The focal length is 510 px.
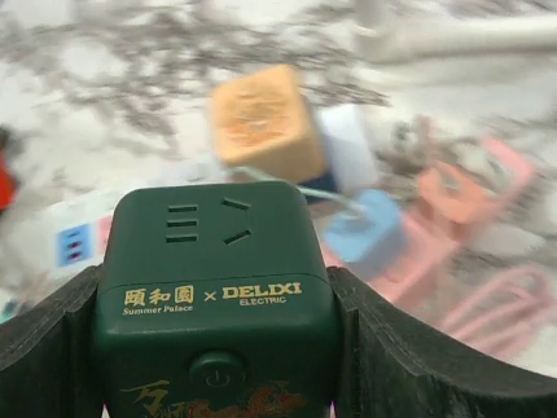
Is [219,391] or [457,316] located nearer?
[219,391]

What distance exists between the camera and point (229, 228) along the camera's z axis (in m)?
0.130

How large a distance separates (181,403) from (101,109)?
1.574ft

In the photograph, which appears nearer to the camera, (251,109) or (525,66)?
(251,109)

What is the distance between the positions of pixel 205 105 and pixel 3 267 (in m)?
0.268

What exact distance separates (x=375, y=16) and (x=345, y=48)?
0.254 ft

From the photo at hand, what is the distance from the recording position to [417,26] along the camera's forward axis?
0.427 m

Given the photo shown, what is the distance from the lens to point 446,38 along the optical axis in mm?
423

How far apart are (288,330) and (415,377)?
0.128 feet

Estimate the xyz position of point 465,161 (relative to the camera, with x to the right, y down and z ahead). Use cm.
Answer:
(12.7, -3.3, 35.5)

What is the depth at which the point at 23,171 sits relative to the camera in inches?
21.31

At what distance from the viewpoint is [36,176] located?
533 millimetres

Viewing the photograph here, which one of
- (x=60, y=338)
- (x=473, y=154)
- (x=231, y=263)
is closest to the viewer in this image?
(x=60, y=338)

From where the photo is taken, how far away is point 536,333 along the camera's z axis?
355 millimetres

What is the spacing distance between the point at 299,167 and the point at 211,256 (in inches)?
7.81

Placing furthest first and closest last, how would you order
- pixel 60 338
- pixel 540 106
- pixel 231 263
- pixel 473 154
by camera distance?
1. pixel 540 106
2. pixel 473 154
3. pixel 231 263
4. pixel 60 338

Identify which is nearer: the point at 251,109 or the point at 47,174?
the point at 251,109

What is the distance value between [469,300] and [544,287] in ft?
0.163

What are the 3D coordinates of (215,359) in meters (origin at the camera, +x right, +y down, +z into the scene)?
(-0.014, 0.032, 0.108)

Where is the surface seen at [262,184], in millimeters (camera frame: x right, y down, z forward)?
(-5, -7, 146)

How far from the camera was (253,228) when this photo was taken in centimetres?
13.1

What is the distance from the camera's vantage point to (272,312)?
0.110 m

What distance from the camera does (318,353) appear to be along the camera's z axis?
113 mm
